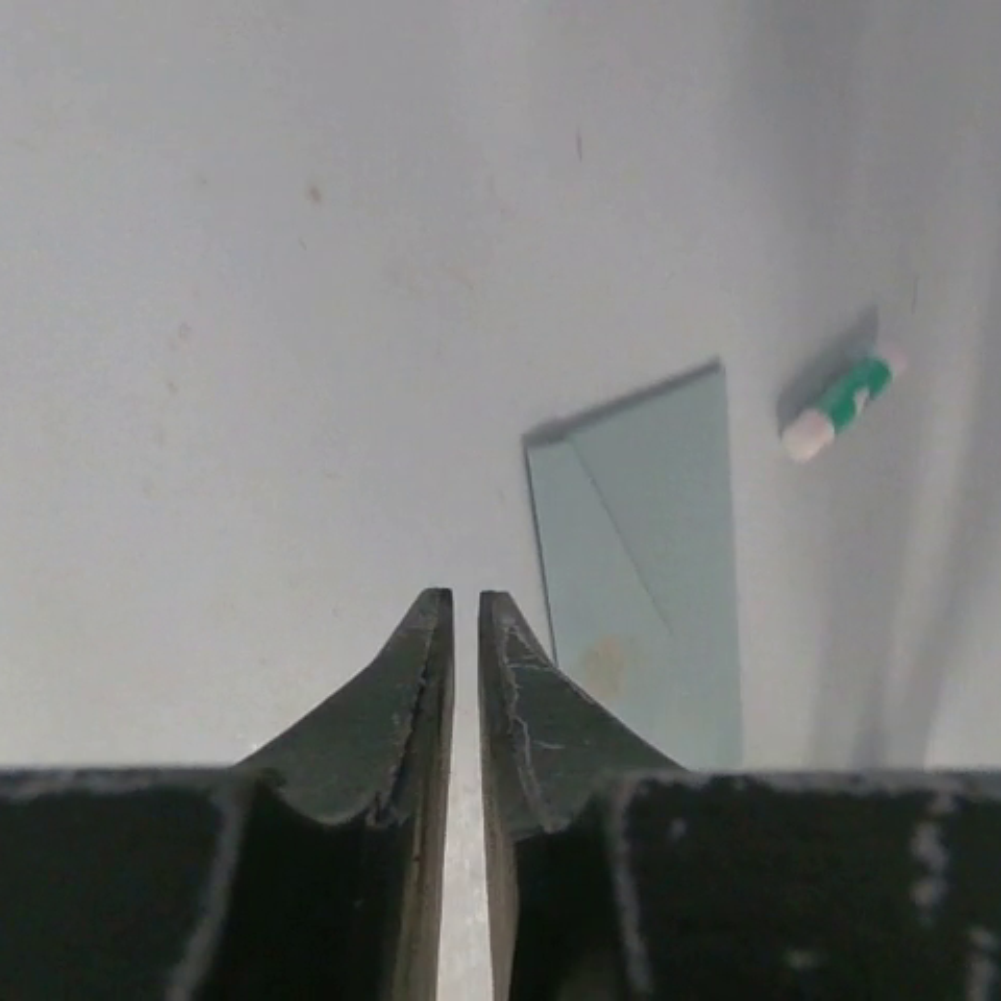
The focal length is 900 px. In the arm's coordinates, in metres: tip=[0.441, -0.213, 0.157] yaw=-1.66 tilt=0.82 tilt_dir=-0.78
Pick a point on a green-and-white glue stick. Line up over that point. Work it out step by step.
Green-and-white glue stick: at (866, 376)
Going straight down, the gripper lands at: (184, 456)
Error right in the picture ≈ 0.334 m
Error up in the picture ≈ -0.001 m
Picture right, in the arm's axes = (cos(yaw), sin(yaw)) = (cos(-1.66), sin(-1.66)) = (-0.089, -0.996)
Picture up, in the arm's axes = (-sin(yaw), cos(yaw)) = (0.996, -0.089)
Move = error right × picture right + error up × picture up = 0.334 × (-0.089, -0.996) + (-0.001) × (0.996, -0.089) = (-0.031, -0.333) m
Target = tip + move = (0.441, -0.213) + (-0.031, -0.333) = (0.410, -0.546) m
Distance to move = √((-0.031)² + (-0.333)²) = 0.334 m
Already lined up (within 0.02 m)? 0.334 ≥ 0.02, so no
